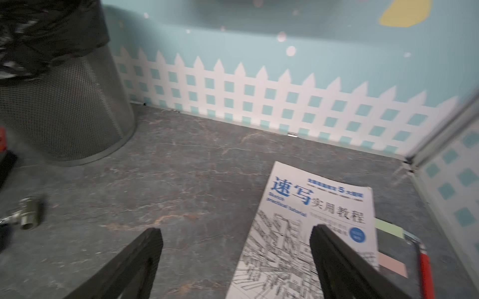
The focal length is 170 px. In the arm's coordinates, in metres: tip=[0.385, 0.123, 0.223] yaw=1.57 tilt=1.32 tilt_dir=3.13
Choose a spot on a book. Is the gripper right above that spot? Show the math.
Book: at (318, 204)
Spot straight below the gripper: below the image
Gap right in the image ≈ 0.178 m
Gap up in the image ≈ 0.149 m
Image right, in the arm's axes = (cos(yaw), sin(yaw)) = (cos(1.57), sin(1.57)) = (0.001, 1.000)
Image up, in the arm's axes = (-sin(yaw), cos(yaw)) = (-1.000, 0.001)
Move = gap right × image right + gap up × image up = 0.178 × (0.001, 1.000) + 0.149 × (-1.000, 0.001) = (-0.149, 0.178) m
New position = tip + move = (0.385, 0.123) + (-0.149, 0.178) = (0.236, 0.301) m
Length of the move = √((-0.149)² + 0.178²) = 0.232 m
Lined up (within 0.02 m)? 0.232 ≥ 0.02, so no
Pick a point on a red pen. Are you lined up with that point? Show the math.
Red pen: at (425, 269)
Spot straight below the gripper: below the image
Gap right in the image ≈ 0.313 m
Gap up in the image ≈ 0.044 m
Image right, in the arm's axes = (cos(yaw), sin(yaw)) = (cos(1.57), sin(1.57)) = (0.001, 1.000)
Image up, in the arm's axes = (-sin(yaw), cos(yaw)) = (-1.000, 0.001)
Move = gap right × image right + gap up × image up = 0.313 × (0.001, 1.000) + 0.044 × (-1.000, 0.001) = (-0.044, 0.313) m
New position = tip + move = (0.385, 0.123) + (-0.044, 0.313) = (0.341, 0.436) m
Length of the move = √((-0.044)² + 0.313²) = 0.316 m
Lined up (within 0.02 m)? 0.316 ≥ 0.02, so no
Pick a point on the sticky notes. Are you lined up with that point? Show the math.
Sticky notes: at (389, 227)
Spot straight below the gripper: below the image
Gap right in the image ≈ 0.299 m
Gap up in the image ≈ 0.108 m
Image right, in the arm's axes = (cos(yaw), sin(yaw)) = (cos(1.57), sin(1.57)) = (0.001, 1.000)
Image up, in the arm's axes = (-sin(yaw), cos(yaw)) = (-1.000, 0.001)
Move = gap right × image right + gap up × image up = 0.299 × (0.001, 1.000) + 0.108 × (-1.000, 0.001) = (-0.108, 0.299) m
New position = tip + move = (0.385, 0.123) + (-0.108, 0.299) = (0.277, 0.422) m
Length of the move = √((-0.108)² + 0.299²) = 0.318 m
Lined up (within 0.02 m)? 0.318 ≥ 0.02, so no
